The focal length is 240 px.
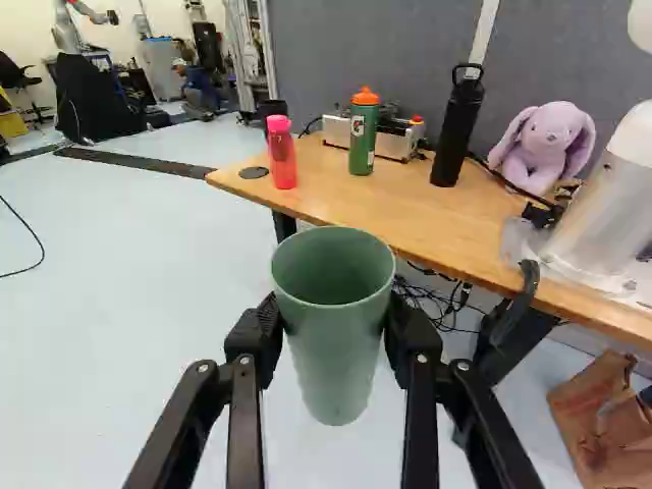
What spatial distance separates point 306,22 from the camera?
2.963ft

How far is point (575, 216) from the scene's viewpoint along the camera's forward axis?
36.4 centimetres

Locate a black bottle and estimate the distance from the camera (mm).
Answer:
(458, 126), 559 mm

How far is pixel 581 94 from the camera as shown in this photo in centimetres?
62.6

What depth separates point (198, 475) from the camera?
2.245ft

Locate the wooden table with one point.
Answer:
(424, 218)

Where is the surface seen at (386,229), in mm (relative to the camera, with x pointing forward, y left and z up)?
(510, -108, 51)

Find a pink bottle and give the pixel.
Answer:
(283, 152)

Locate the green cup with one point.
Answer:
(336, 350)

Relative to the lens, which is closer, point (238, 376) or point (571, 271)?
point (238, 376)

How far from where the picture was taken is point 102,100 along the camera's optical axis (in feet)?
10.042

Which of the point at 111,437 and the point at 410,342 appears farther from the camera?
the point at 111,437

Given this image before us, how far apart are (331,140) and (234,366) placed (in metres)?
0.911

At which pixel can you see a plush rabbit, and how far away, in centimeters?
(546,148), 54.6 centimeters

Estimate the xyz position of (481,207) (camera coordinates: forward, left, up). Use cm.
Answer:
(57.8, -35.0, 11.2)

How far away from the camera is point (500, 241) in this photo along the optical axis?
1.538 feet

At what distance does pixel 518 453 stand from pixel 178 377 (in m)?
1.125

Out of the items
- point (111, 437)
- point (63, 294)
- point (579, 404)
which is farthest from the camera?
point (63, 294)

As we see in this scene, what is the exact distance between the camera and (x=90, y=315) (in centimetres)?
112.6

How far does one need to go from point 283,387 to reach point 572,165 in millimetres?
1074

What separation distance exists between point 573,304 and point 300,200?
553 mm

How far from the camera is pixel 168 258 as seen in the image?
1.421 meters
